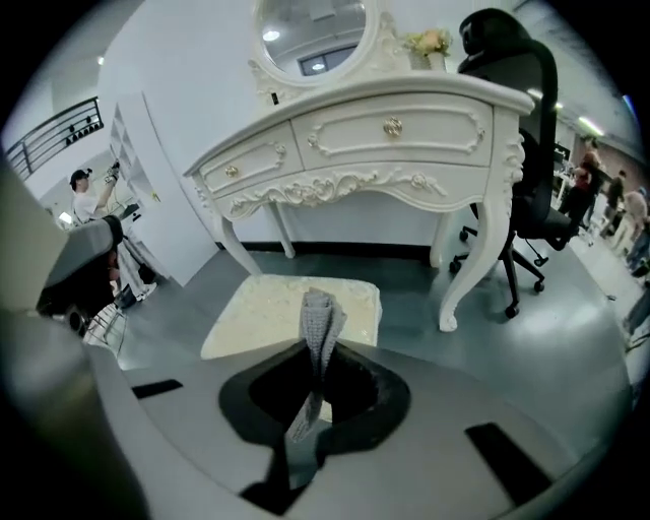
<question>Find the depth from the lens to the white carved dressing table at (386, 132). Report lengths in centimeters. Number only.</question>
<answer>21.5</answer>
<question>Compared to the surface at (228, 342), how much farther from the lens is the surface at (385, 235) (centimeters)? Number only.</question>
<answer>58.1</answer>
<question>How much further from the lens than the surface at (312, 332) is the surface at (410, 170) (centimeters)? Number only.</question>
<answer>15.4</answer>
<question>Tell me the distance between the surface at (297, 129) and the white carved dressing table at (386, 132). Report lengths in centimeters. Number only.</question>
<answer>18.5</answer>
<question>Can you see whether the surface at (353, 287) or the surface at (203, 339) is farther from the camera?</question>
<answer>surface at (203, 339)</answer>
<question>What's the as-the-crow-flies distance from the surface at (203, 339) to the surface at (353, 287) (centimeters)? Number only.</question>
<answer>109.3</answer>
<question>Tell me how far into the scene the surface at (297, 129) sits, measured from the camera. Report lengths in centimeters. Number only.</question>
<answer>26.7</answer>
